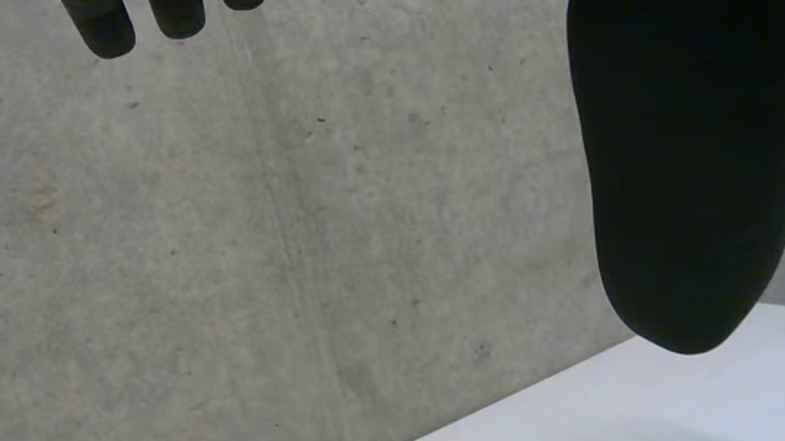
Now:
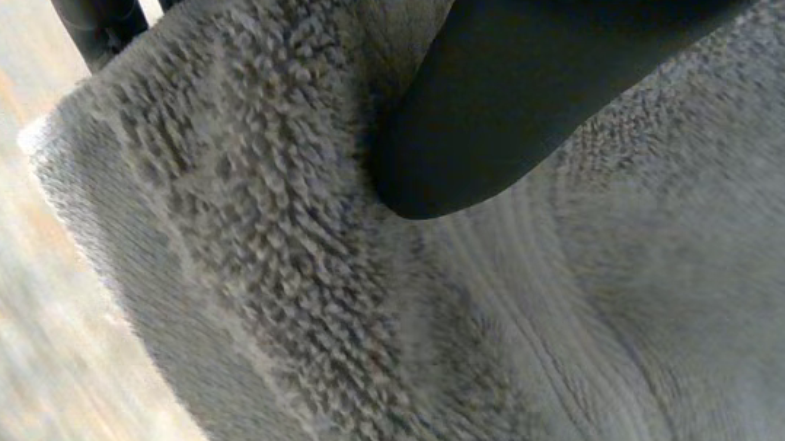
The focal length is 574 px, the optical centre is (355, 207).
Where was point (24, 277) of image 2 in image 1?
out of view
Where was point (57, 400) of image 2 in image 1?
out of view
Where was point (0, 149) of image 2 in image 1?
out of view
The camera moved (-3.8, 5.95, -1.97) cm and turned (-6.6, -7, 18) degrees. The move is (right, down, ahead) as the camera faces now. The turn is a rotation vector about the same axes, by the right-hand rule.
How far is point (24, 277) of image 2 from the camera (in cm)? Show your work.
Same point in image 1: out of view, so can't triangulate
Estimated depth ≈ 62.3 cm
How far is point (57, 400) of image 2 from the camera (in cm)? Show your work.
Same point in image 1: out of view, so can't triangulate
Estimated depth ≈ 62.8 cm
